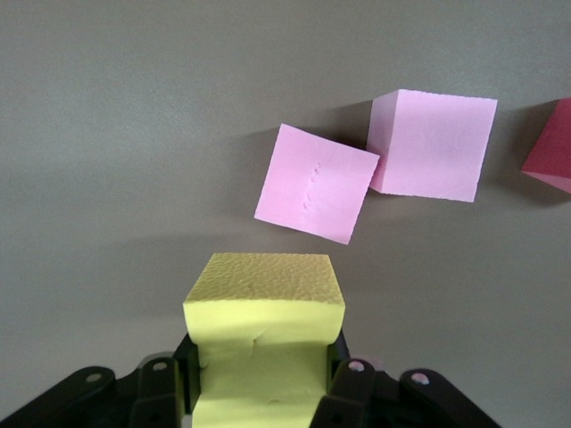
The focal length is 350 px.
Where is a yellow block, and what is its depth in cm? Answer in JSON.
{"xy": [264, 312], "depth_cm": 13.0}
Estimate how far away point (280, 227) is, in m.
0.282
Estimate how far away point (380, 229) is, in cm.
28.3
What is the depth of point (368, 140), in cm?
26.0
